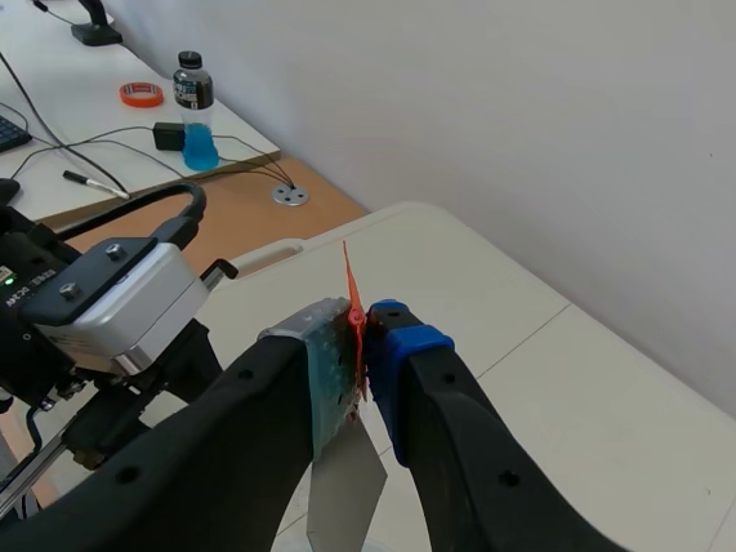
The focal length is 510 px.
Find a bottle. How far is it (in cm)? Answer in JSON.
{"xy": [192, 80], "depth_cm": 90.5}
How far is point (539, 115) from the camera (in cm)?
69.2
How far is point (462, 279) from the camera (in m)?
0.63
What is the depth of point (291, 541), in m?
0.38
